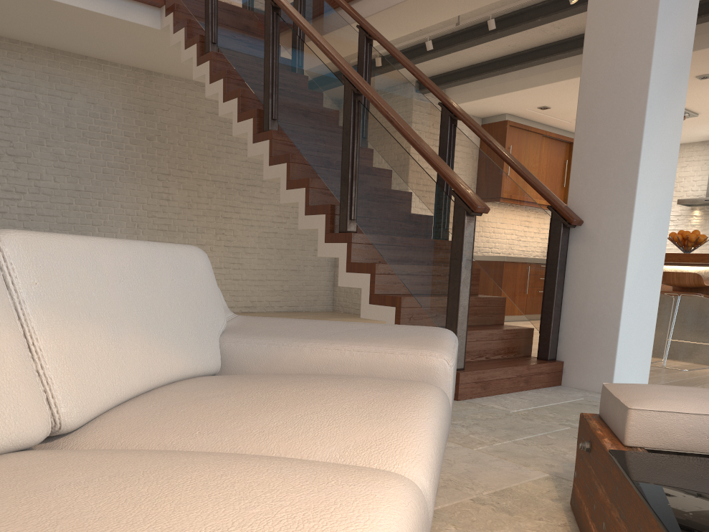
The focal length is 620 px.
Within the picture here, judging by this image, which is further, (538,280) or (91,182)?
(91,182)

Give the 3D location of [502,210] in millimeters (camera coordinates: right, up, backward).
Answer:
(1004, 366, -4403)

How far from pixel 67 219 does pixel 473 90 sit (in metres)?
5.18

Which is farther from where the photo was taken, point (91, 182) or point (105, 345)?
point (91, 182)

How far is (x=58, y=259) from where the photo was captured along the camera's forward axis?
4.12 ft

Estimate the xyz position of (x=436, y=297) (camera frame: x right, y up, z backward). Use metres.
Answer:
(0.47, -0.18, -3.61)

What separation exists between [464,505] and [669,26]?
10.4ft

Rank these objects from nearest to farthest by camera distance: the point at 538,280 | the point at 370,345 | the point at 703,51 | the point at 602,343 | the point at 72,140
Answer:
the point at 370,345 → the point at 602,343 → the point at 538,280 → the point at 703,51 → the point at 72,140

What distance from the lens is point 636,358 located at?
3.89 metres

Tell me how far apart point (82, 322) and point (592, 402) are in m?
3.01

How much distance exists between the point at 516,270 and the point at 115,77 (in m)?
5.55

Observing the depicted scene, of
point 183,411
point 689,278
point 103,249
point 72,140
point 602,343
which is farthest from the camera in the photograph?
point 72,140

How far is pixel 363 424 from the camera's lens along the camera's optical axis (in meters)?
1.13

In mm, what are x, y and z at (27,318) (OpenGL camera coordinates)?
(-588, -94, -1124)

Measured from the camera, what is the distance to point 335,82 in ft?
14.5

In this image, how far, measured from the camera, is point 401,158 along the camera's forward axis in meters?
3.89

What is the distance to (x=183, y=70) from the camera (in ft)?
25.8

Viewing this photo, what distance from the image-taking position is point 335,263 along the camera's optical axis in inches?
382

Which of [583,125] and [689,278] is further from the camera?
[689,278]

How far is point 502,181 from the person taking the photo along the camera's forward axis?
441 cm

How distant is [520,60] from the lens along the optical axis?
7.33 metres

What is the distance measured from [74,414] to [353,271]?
304 cm

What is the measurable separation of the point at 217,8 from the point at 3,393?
17.4 ft
